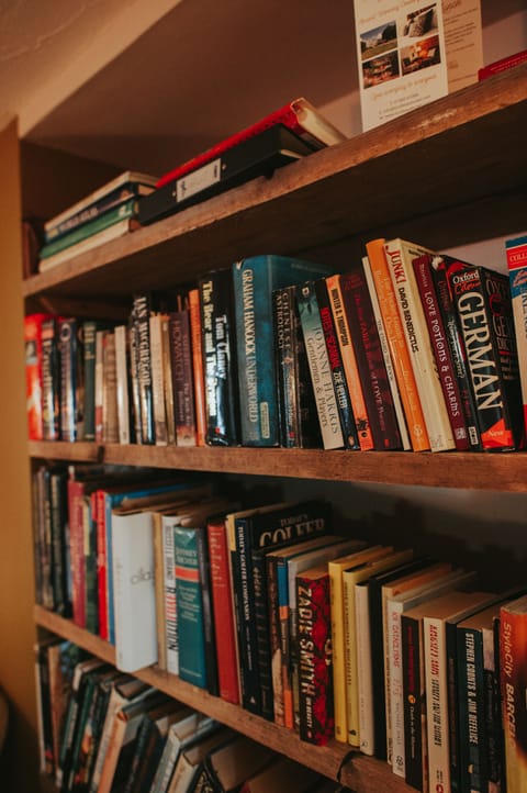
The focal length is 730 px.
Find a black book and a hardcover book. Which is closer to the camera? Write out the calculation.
Black book: pixel (226, 172), depth ≈ 85.8 cm
Hardcover book: pixel (399, 345), depth ≈ 74.1 cm
Depths: 74.1 < 85.8
Closer to the camera: hardcover book
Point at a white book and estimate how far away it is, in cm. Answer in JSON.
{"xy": [419, 341], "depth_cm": 72.8}
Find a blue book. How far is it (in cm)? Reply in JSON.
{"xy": [261, 339], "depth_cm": 86.2}
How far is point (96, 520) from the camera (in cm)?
115.0
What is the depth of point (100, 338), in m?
1.184
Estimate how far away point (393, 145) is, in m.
0.719
